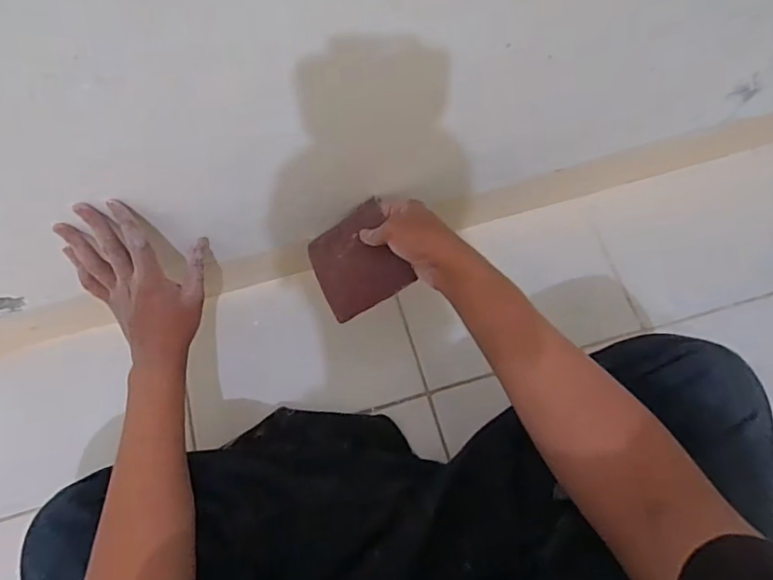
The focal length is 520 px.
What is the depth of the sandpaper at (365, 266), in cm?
57.9
